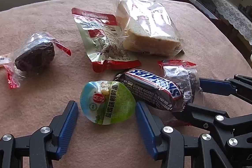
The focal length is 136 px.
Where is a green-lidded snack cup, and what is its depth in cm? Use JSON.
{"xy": [107, 102], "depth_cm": 10.6}
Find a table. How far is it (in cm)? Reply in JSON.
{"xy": [20, 109], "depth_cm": 11.0}
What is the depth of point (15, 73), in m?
0.119
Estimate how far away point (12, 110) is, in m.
0.107
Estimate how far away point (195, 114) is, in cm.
9.2
